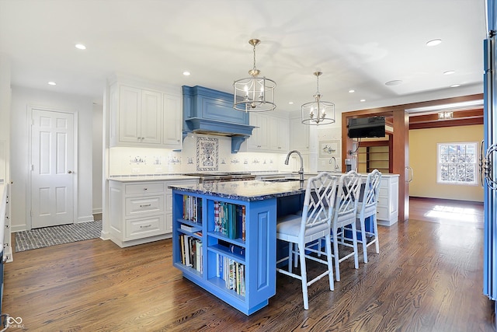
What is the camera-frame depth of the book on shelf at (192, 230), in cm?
246.3
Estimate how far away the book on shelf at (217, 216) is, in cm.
219.3
